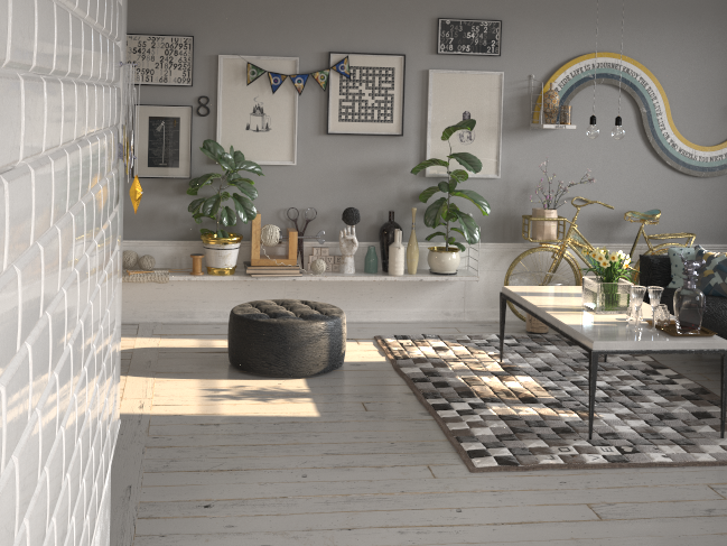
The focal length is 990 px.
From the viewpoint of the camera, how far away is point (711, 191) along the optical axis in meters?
7.85

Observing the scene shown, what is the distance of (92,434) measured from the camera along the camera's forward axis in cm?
230

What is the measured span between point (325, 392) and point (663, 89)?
381cm

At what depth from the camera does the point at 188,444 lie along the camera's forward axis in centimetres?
482

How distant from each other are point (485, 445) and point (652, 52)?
13.2 feet

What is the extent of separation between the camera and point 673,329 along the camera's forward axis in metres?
5.27

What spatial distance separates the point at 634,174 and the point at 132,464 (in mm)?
4747

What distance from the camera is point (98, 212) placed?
2.25 metres

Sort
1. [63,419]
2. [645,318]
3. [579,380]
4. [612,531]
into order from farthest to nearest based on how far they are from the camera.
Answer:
[579,380]
[645,318]
[612,531]
[63,419]

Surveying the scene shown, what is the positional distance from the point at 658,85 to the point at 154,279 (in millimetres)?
4068

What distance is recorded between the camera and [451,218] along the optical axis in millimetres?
7253

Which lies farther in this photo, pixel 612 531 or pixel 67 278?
pixel 612 531

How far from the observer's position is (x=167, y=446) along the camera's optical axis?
4.78 metres

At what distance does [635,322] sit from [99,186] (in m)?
3.69

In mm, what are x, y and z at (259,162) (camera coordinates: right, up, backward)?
(-760, 807, -7181)

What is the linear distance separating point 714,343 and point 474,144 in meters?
2.86

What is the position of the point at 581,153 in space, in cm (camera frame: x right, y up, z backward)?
(168, 92, -761)

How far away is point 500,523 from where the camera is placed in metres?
4.10

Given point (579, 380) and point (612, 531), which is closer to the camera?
point (612, 531)

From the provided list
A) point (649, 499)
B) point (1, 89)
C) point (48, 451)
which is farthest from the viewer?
point (649, 499)

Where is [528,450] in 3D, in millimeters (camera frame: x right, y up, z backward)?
(776, -825, -4854)

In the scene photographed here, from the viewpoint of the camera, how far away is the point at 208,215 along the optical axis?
701 cm
